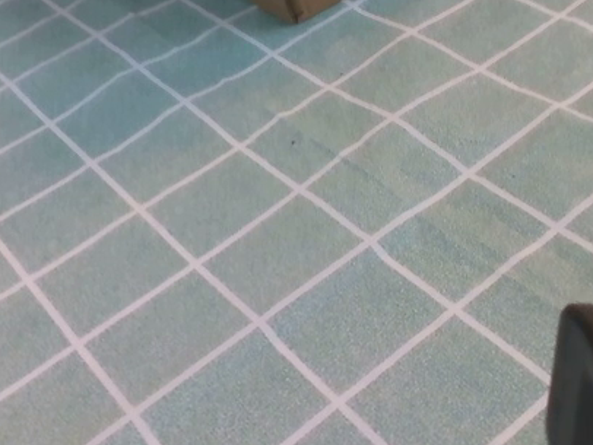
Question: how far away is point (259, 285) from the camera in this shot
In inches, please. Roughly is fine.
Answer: 12 in

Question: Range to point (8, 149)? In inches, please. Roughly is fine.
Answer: 15 in

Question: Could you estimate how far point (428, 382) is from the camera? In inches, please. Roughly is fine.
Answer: 10 in

